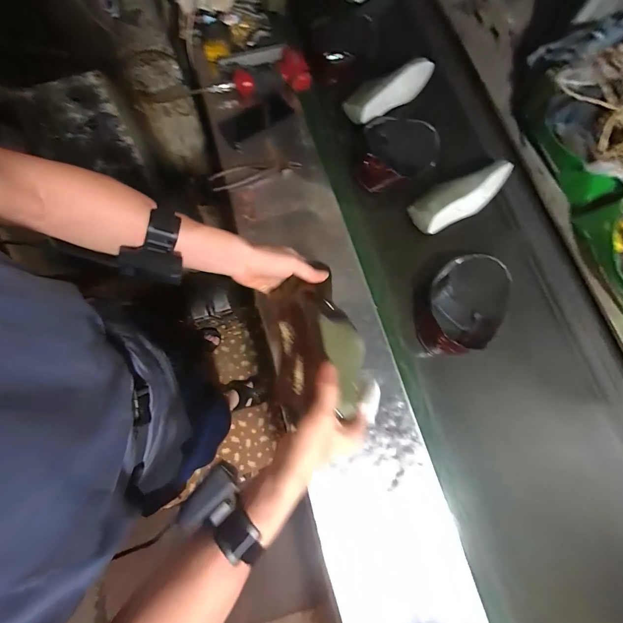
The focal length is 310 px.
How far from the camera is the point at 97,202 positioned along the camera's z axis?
0.331 metres

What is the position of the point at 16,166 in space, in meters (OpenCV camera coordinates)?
(-0.274, -0.135, 0.289)

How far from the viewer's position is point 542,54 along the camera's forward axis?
78.5cm

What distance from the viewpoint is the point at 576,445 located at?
792mm

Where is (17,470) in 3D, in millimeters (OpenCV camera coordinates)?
(-191, 103, 202)

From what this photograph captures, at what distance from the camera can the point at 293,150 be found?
2.373 ft

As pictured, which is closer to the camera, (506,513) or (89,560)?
(89,560)

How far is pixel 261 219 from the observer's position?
0.680 meters

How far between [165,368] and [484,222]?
30.39 inches

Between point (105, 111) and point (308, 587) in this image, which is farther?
point (308, 587)

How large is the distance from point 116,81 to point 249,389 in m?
1.181

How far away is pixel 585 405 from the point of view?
31.00 inches

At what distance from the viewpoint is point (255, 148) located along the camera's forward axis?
719mm

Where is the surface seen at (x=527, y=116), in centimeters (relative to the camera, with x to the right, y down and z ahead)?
(57.3, -51.7, 82.5)

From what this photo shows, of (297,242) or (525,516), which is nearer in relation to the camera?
(297,242)

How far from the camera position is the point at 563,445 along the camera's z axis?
0.811 metres

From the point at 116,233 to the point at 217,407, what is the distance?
1.132 meters

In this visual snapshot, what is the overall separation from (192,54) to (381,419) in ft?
3.329

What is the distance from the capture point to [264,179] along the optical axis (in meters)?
0.673

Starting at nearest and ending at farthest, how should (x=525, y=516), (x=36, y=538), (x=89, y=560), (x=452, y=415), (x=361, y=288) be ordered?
1. (x=36, y=538)
2. (x=89, y=560)
3. (x=361, y=288)
4. (x=525, y=516)
5. (x=452, y=415)

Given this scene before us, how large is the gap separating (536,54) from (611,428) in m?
0.952

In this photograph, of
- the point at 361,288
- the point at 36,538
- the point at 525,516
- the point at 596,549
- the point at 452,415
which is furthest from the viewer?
the point at 452,415

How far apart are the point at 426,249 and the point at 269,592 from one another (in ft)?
4.613
